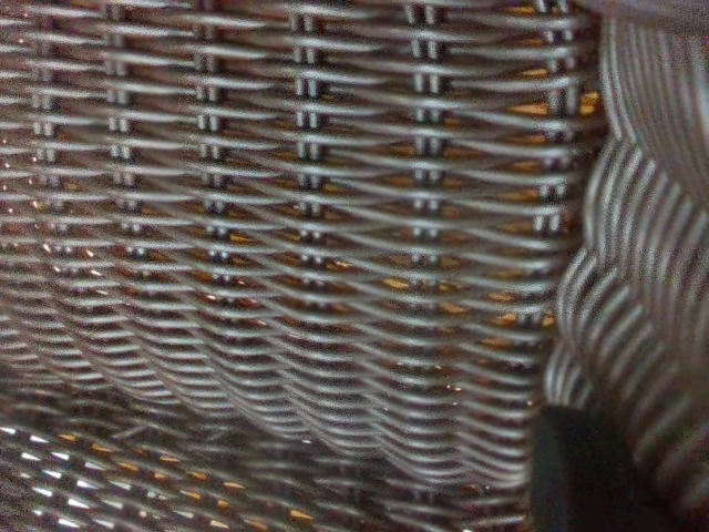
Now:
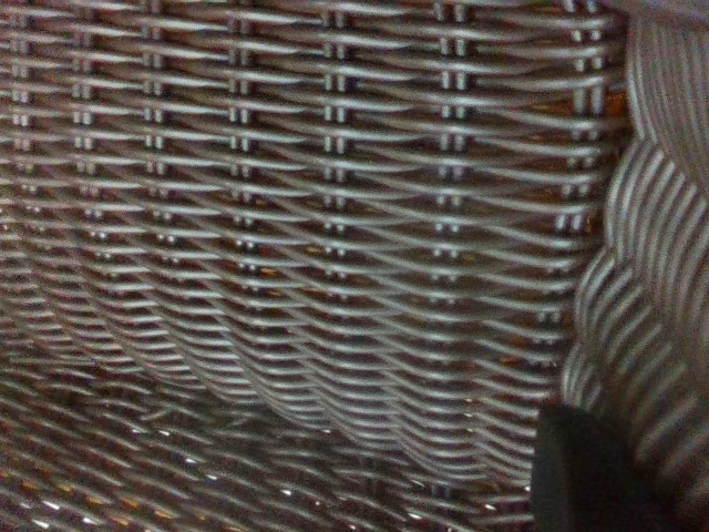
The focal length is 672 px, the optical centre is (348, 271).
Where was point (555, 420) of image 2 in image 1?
on the gripper
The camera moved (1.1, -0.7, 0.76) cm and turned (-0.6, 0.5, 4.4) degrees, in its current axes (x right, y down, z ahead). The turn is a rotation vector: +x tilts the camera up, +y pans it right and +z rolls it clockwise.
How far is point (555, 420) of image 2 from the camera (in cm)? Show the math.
In image 1: it moves with the camera, so can't triangulate
Depth: about 11.6 cm
